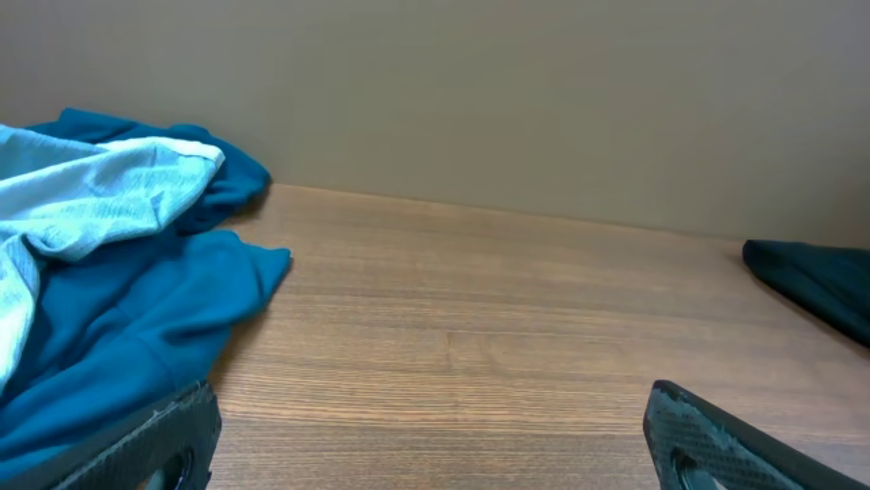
In the pointing direction, the distance still to close between the jaws and the fabric located at [89, 196] is 0.295 m.
Centering the tool tip on the fabric located at [89, 196] calls for a sideways translation of 0.308 m to the left.
